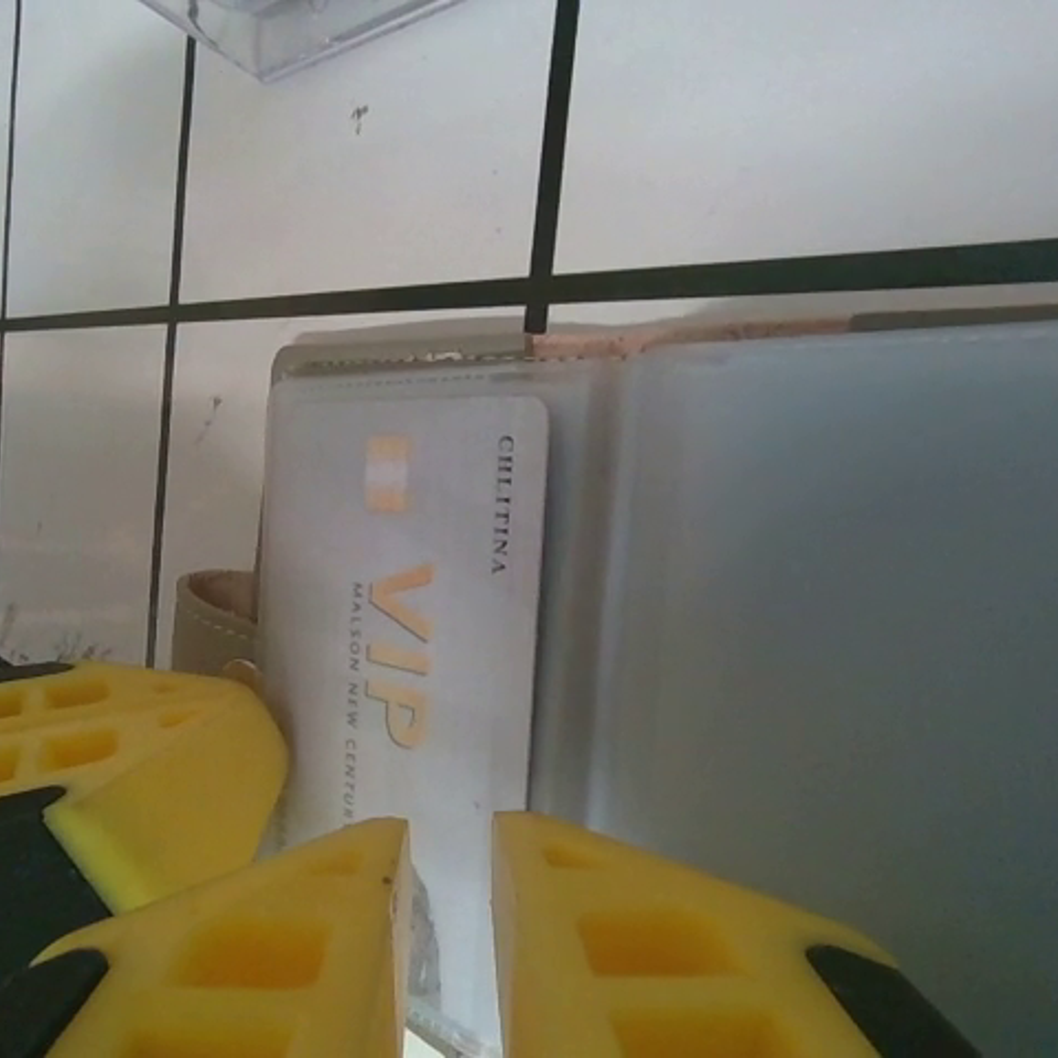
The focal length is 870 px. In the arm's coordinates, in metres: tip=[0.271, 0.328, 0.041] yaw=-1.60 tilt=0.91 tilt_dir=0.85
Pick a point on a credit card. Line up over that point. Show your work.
Credit card: at (426, 574)
Spot straight below the gripper: (564, 822)
Offset right in the image ≈ -0.021 m
Offset up in the image ≈ 0.030 m
Image right, in the arm's axes = (cos(yaw), sin(yaw)) = (cos(-1.60), sin(-1.60)) = (-0.029, -1.000)
Image up, in the arm's axes = (-sin(yaw), cos(yaw)) = (1.000, -0.029)
Move = offset right × image right + offset up × image up = -0.021 × (-0.029, -1.000) + 0.030 × (1.000, -0.029) = (0.031, 0.020) m
Target = tip + move = (0.271, 0.328) + (0.031, 0.020) = (0.302, 0.348) m
Length of the move = √(0.031² + 0.020²) = 0.037 m
Already lined up (within 0.02 m)? 0.037 ≥ 0.02, so no
